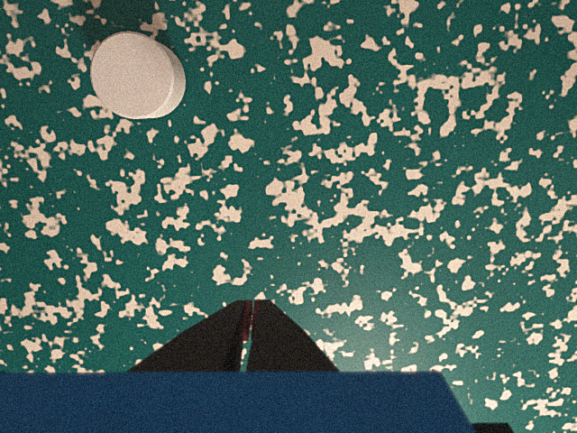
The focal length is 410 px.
<question>Can you tell how far the cylinder located at (137, 76) is from the camera? Reply in plain English.</question>
<answer>As far as I can tell, the cylinder located at (137, 76) is 190 mm from the camera.</answer>
<question>In this picture, how far from the camera is the spot at (425, 221)? Reply in plain English.</question>
<answer>The distance from the camera to the spot at (425, 221) is 236 mm.</answer>
<question>What's the straight distance from the cylinder located at (137, 76) over to the spot at (40, 24)? Reply in plain English.</question>
<answer>As the crow flies, the cylinder located at (137, 76) to the spot at (40, 24) is 67 mm.</answer>
<question>The spot at (310, 31) is how far from the camera? Reply in plain English.</question>
<answer>The estimated depth of the spot at (310, 31) from the camera is 210 mm.</answer>
<question>Please determine how far apart the spot at (164, 152) and the spot at (274, 200) are. Reply in plain English.</question>
<answer>Going straight from the spot at (164, 152) to the spot at (274, 200) covers 66 mm.</answer>
<question>Estimate the distance from the camera to the spot at (274, 200). Reply in plain English.</question>
<answer>The range from the camera to the spot at (274, 200) is 231 mm.</answer>
